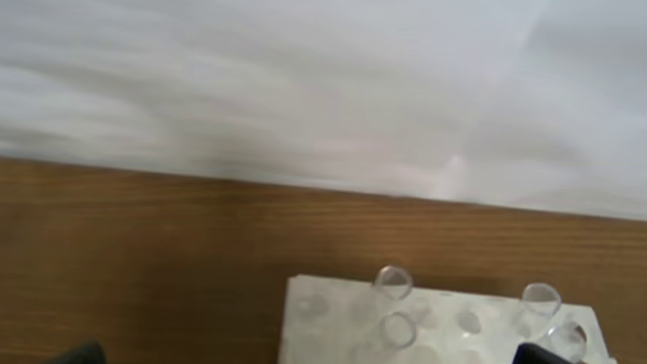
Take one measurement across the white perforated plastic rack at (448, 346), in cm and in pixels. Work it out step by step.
Real size ≈ 18.1 cm
Edge pixels: (283, 331), (617, 362)
Size in pixels = √((617 − 283)² + (362 − 331)²) = 335 px
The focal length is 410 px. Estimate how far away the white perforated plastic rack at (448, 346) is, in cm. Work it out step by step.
Distance from the camera = focal length × real size / size in pixels = 410 × 18.1 / 335 = 22.2 cm
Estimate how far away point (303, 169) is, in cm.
37.3
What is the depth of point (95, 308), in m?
0.307
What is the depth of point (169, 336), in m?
0.301
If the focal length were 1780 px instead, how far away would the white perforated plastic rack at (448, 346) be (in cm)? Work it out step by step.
Distance from the camera = focal length × real size / size in pixels = 1780 × 18.1 / 335 = 96.2 cm
